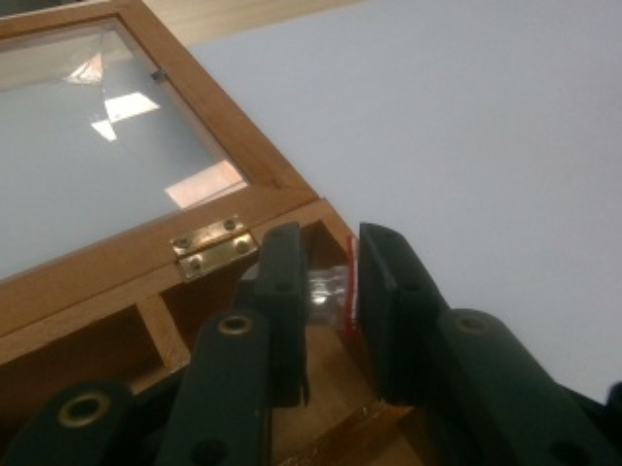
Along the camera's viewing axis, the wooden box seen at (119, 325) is 12cm out.
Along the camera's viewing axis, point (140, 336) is 13cm out.
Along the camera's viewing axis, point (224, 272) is 13cm out.
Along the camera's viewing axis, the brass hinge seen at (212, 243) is 13cm out.
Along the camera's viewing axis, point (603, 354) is 19cm out.
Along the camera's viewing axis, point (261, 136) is 17cm out.
